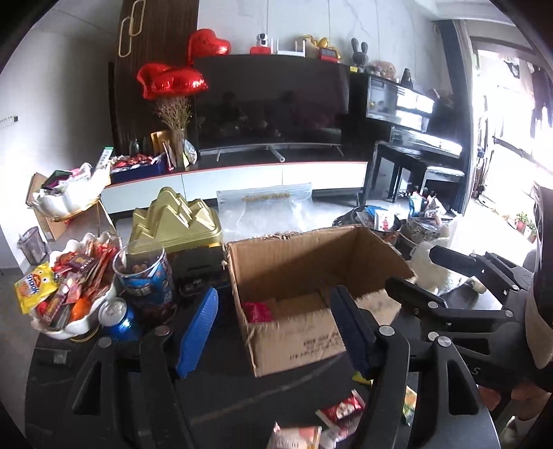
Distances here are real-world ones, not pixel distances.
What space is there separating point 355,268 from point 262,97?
4.487 feet

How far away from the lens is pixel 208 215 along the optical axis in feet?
1.37

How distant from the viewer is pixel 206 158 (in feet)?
4.54

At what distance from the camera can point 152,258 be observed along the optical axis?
34.9 centimetres

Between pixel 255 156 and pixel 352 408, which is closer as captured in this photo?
pixel 352 408

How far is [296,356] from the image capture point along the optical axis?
248 millimetres

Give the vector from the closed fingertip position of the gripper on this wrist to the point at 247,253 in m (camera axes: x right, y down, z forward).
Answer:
(-0.039, -0.007, 0.182)

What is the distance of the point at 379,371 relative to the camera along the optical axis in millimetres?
61

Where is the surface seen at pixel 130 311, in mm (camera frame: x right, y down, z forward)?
(-205, 109, 240)

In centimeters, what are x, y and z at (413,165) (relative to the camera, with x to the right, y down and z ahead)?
(116.0, -57.8, 142.7)

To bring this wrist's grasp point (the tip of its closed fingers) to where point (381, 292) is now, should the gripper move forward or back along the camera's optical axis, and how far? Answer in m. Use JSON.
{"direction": "forward", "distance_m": 0.083}

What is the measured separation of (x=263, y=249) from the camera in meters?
0.32

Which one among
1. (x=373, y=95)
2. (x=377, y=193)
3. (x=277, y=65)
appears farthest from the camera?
(x=377, y=193)

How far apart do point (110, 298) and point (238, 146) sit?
139.9 cm

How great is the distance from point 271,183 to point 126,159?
103.3 cm

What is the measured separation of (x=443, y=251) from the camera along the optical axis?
15.5 cm

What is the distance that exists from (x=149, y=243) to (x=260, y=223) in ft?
0.77

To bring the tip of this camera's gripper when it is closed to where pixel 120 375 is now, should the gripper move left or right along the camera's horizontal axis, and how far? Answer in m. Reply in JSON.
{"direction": "left", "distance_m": 0.064}

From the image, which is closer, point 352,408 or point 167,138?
point 352,408

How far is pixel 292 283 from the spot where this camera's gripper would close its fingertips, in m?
0.25

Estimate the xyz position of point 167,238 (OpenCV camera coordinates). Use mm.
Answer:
(-207, 8, 375)

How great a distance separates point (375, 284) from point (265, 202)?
0.26m

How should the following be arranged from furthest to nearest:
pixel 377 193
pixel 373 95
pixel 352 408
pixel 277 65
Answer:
pixel 377 193
pixel 373 95
pixel 277 65
pixel 352 408

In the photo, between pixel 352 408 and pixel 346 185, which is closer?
pixel 352 408

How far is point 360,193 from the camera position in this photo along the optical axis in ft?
5.10

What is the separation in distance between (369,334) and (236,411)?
0.873ft

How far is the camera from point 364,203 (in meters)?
1.59
